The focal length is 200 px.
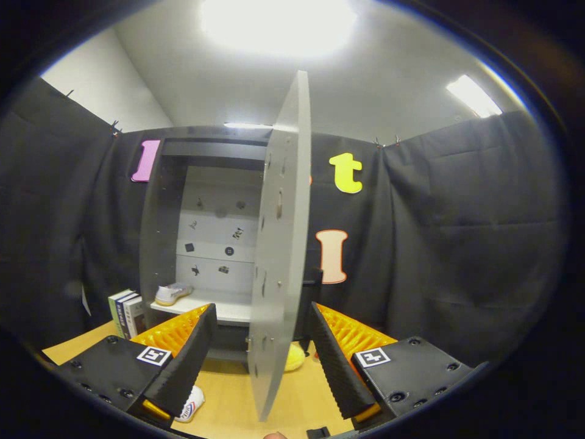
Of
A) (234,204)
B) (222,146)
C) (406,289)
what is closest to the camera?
(222,146)

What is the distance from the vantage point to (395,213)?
22.24 inches

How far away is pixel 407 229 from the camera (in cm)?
53.9

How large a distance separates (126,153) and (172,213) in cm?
46.1

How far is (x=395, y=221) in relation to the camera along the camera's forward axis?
0.563 m

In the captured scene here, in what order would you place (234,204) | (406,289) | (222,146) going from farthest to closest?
(406,289) > (234,204) > (222,146)

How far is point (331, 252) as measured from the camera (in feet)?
1.684

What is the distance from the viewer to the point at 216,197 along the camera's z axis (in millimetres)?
358

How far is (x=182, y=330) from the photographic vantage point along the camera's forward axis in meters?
0.084

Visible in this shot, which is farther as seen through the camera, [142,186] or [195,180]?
[142,186]

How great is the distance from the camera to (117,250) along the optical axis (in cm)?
43.3

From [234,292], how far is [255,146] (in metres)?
0.303

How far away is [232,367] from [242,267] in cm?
24.3

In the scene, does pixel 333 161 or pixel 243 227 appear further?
pixel 333 161

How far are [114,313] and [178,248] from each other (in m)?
0.223

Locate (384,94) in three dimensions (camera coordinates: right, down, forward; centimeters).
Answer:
(55.6, -82.0, 82.8)

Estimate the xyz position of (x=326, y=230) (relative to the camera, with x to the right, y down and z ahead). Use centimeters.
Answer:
(9.2, 3.2, 52.5)

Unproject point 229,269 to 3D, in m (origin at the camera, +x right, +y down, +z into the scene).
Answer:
(-0.119, 0.109, 0.357)

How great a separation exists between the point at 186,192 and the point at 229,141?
0.524ft

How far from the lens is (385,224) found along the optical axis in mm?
562

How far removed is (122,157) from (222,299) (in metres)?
0.643

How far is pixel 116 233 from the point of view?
436 mm
